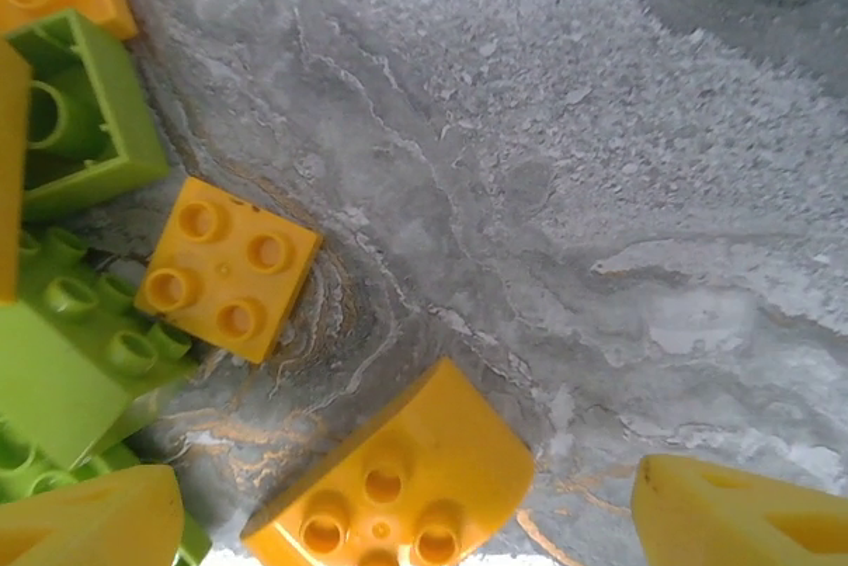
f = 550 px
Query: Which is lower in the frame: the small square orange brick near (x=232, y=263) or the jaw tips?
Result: the jaw tips
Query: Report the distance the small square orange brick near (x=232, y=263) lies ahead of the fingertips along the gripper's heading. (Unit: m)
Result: 0.040 m
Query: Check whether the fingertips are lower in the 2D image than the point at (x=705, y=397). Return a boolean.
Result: true
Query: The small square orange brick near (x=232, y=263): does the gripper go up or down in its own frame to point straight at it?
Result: up
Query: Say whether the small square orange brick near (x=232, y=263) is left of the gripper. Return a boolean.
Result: true
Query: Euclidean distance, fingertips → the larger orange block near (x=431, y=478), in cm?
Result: 1.8 cm
